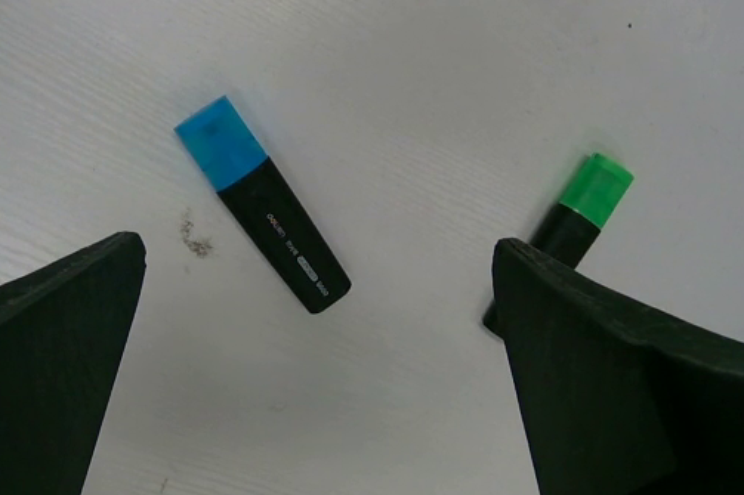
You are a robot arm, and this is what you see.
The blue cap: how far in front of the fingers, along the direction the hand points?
~8.2 cm

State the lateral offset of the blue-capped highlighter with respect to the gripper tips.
Left: 3.3 cm

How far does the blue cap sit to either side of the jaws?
Left: 4.4 cm

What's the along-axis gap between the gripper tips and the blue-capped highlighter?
~7.2 cm

